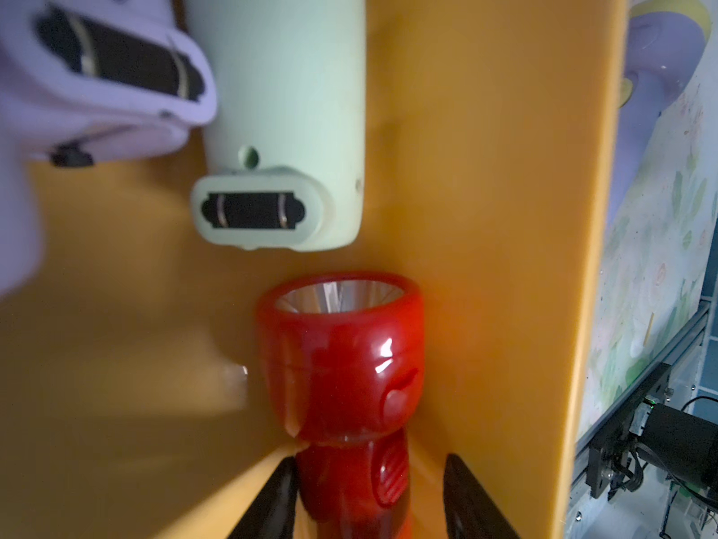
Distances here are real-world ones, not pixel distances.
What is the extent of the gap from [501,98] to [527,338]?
0.155ft

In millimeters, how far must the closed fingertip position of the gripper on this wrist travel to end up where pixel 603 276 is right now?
247

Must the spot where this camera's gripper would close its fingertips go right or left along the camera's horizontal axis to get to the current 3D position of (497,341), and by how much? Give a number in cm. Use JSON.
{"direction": "right", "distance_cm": 2.9}

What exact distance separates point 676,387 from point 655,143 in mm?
386

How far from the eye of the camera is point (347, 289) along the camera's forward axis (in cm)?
8.6

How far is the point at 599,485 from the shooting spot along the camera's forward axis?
0.29m

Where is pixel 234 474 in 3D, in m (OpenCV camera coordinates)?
(-0.040, 0.062, 0.095)

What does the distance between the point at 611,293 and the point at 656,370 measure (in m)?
0.21

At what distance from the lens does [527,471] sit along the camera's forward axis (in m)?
0.07

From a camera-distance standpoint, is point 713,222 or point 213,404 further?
point 713,222

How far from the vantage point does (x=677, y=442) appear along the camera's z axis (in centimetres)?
28.9

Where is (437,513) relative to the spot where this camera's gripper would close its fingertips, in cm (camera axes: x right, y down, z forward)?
(2.2, 2.0, 0.3)

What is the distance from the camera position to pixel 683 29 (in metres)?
0.14

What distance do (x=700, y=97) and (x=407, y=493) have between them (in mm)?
431

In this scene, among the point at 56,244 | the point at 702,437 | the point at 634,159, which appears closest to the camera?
the point at 56,244

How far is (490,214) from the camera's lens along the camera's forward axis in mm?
67

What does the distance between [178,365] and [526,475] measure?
0.09m

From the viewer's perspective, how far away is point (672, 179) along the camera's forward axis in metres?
0.28

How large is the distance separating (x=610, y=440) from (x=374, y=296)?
1.180 feet

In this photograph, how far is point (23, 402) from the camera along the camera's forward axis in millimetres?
68

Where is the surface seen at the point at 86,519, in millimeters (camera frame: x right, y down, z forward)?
(-70, 60, 76)

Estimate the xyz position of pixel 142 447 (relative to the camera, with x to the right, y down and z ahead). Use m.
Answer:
(-0.058, 0.045, 0.081)

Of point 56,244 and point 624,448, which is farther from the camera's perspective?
point 624,448

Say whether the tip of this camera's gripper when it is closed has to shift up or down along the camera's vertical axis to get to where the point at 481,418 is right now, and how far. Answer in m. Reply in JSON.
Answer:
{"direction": "up", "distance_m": 0.019}

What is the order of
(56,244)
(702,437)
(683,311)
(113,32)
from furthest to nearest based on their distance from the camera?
1. (683,311)
2. (702,437)
3. (56,244)
4. (113,32)

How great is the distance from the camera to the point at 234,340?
0.294 feet

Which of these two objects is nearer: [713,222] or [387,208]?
[387,208]
